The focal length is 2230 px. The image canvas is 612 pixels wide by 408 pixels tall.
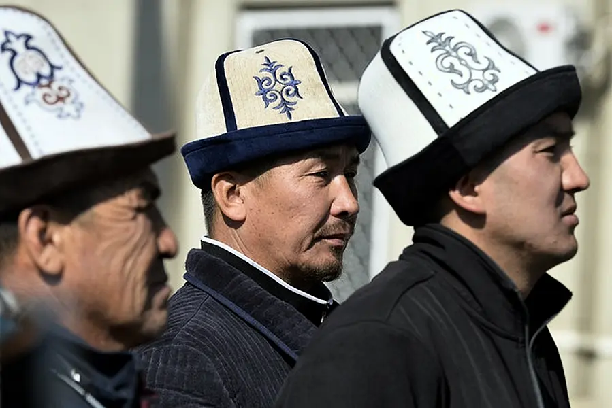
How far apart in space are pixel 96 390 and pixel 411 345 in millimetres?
647

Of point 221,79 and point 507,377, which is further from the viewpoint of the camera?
point 221,79

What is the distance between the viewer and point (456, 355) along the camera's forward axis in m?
3.80

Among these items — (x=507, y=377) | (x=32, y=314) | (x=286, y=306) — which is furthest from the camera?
(x=286, y=306)

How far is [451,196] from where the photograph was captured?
400cm

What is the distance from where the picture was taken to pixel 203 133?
5.42m

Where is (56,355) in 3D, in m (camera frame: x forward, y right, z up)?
(3.29, -0.37, -0.22)

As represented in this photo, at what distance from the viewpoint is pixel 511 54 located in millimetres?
4142

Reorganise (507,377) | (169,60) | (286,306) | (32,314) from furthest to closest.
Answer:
(169,60)
(286,306)
(507,377)
(32,314)

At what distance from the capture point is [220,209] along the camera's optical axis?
5.35m

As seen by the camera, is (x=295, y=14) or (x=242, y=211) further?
(x=295, y=14)

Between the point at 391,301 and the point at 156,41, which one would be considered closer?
the point at 391,301

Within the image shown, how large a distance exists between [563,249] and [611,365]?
625 cm

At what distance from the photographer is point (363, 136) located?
212 inches

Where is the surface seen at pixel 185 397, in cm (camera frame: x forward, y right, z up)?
(452, -24, -39)

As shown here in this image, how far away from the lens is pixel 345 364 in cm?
370

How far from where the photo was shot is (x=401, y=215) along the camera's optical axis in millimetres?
4142

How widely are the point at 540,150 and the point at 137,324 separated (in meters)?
0.88

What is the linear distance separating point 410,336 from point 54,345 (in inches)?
28.1

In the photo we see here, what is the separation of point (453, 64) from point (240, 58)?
147 cm

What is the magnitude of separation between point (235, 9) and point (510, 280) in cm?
745

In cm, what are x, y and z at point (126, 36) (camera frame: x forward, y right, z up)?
(1139, -91, 86)

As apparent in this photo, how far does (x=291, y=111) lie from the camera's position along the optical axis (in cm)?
528
